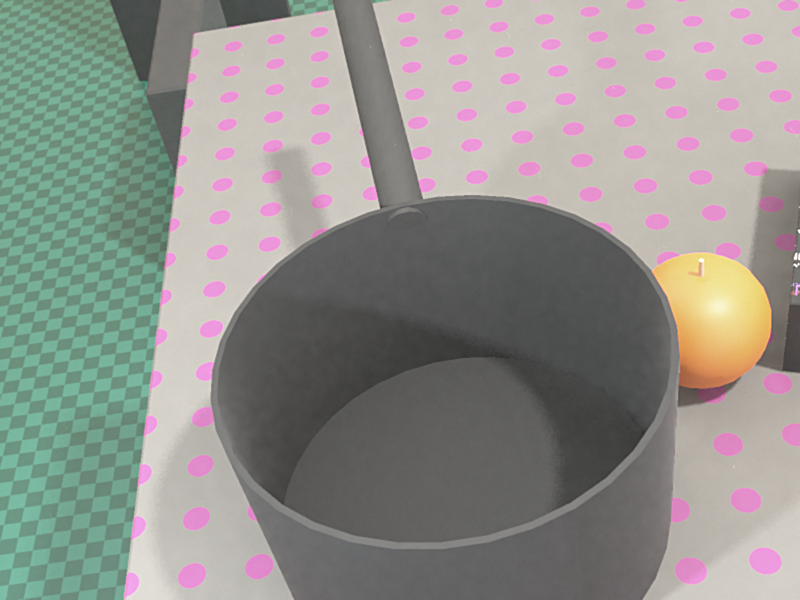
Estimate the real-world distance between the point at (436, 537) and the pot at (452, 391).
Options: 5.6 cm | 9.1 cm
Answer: 9.1 cm
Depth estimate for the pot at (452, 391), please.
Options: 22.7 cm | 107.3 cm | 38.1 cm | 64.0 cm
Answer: 64.0 cm
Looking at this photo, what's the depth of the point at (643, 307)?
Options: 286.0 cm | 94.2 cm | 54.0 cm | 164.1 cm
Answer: 54.0 cm
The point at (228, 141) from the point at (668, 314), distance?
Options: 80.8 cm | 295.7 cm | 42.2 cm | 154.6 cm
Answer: 42.2 cm
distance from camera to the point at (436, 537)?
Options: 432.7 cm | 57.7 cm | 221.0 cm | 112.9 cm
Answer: 57.7 cm
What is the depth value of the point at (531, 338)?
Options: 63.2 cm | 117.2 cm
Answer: 63.2 cm
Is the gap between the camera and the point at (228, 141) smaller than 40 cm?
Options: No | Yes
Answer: No
